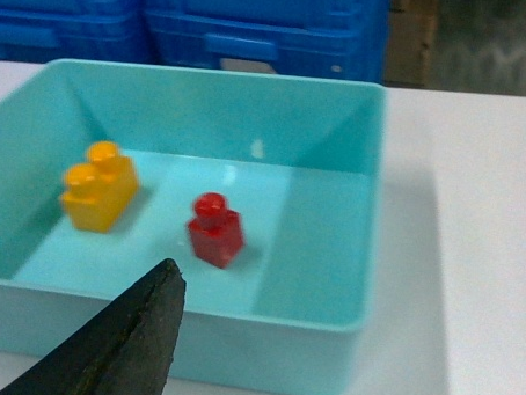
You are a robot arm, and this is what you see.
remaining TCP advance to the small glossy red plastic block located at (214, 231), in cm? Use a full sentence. Only counting the approach direction, the small glossy red plastic block located at (214, 231) is forward of the fingertip plane by 19.9 centimetres.
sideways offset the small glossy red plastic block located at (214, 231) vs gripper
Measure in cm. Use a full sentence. With respect to the gripper tips, the lateral displacement of the small glossy red plastic block located at (214, 231) is 9.8 centimetres left.
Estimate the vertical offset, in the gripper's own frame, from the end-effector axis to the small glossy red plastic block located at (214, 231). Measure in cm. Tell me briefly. Shift 15.6 centimetres down.
